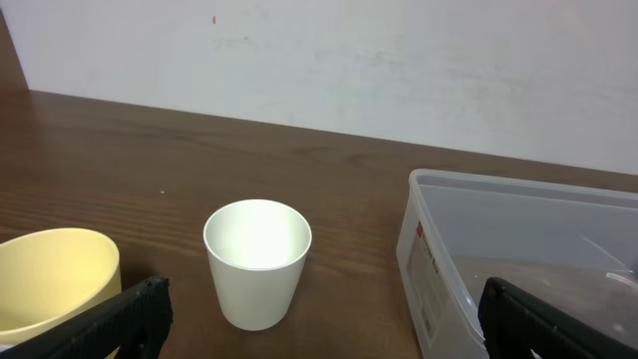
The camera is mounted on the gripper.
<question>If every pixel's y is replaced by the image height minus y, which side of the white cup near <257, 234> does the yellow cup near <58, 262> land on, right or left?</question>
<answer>Left</answer>
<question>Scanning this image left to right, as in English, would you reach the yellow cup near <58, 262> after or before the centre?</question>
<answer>Before</answer>
